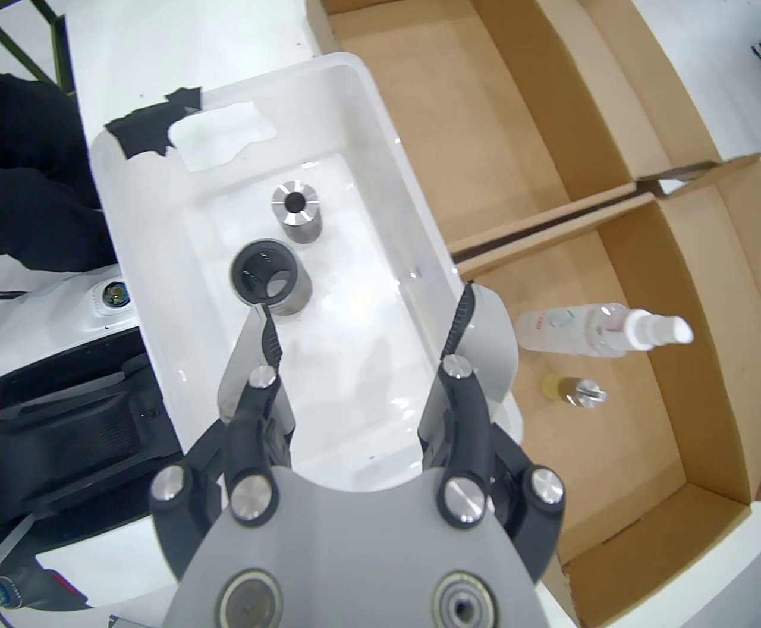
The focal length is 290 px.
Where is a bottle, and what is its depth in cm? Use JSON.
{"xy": [603, 330], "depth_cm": 18.3}
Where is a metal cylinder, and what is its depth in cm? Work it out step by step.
Position in the image: (294, 199)
Edge pixels: (278, 222), (318, 202)
Size in pixels = sqrt((318 - 278)^2 + (222 - 202)^2) = 45 px
Real size ≈ 3.6 cm
Distance from the camera = focal length * real size / size in pixels = 290 * 3.6 / 45 = 23.2 cm
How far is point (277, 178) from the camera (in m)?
0.28
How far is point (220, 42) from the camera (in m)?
0.29
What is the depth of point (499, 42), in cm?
30.8
